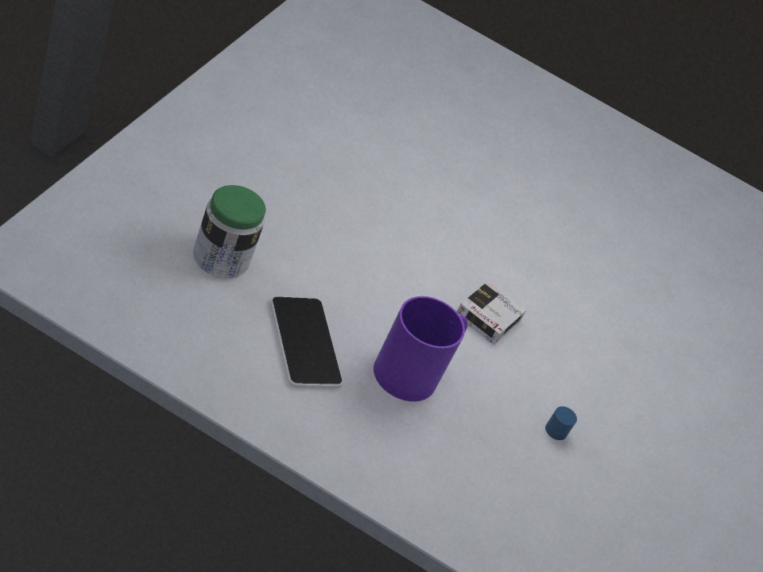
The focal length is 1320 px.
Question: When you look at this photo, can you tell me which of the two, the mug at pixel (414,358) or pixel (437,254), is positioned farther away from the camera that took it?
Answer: pixel (437,254)

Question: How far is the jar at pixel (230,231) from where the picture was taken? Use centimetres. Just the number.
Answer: 174

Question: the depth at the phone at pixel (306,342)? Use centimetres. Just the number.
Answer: 176

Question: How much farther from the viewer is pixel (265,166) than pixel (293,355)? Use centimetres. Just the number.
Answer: 26

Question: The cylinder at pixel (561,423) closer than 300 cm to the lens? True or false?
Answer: True

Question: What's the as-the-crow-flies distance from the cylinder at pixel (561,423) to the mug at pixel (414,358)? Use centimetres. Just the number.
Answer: 23

